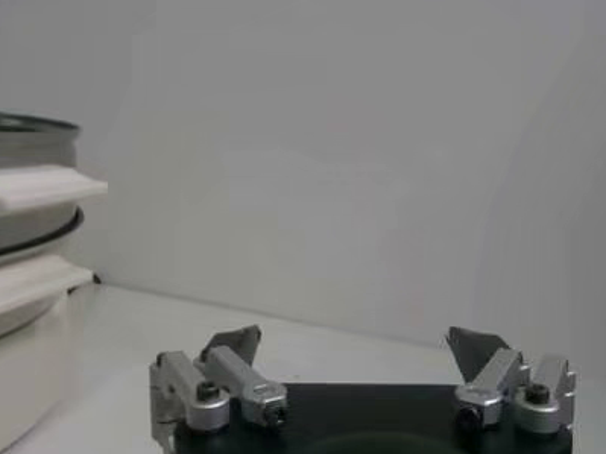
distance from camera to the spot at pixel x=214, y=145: 60.2 centimetres
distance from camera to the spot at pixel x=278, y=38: 55.8 centimetres
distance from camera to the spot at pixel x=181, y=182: 62.3 centimetres
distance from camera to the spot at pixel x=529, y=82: 49.8 centimetres
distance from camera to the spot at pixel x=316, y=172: 57.4 centimetres
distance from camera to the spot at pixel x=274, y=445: 13.5 centimetres
